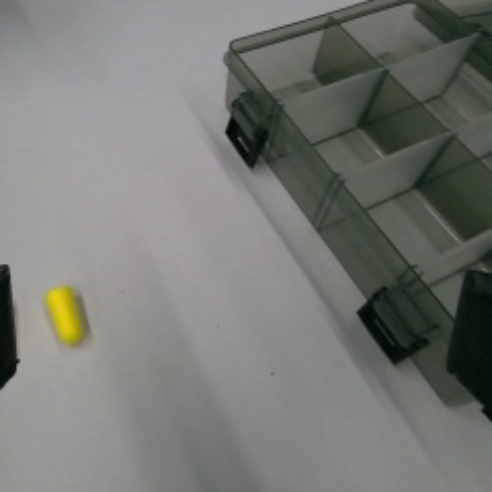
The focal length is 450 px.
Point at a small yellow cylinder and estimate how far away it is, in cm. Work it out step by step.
Pixel: (60, 302)
Edge pixels: (56, 287), (75, 344)
Size in pixels = sqrt((75 - 56)^2 + (344 - 287)^2) = 60 px
Real size: about 2.6 cm
Depth = focal length * real size / size in pixels = 450 * 2.6 / 60 = 19.5 cm
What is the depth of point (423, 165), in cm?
21.3
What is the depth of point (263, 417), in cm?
17.8
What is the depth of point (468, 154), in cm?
19.5
